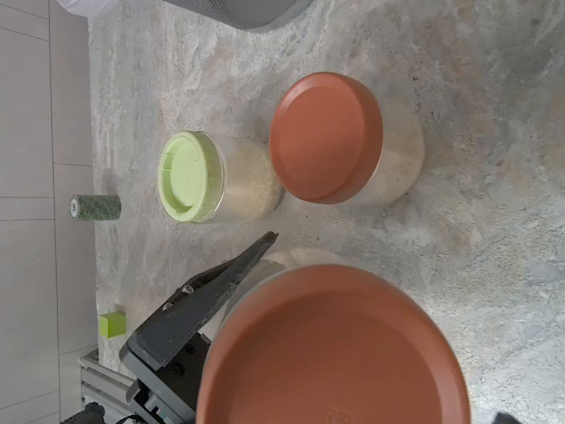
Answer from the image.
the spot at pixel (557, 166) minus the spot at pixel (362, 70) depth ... -9.6 cm.
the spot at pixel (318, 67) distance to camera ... 39.6 cm.
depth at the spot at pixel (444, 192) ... 31.7 cm.
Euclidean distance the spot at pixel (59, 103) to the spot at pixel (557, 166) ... 80.0 cm.
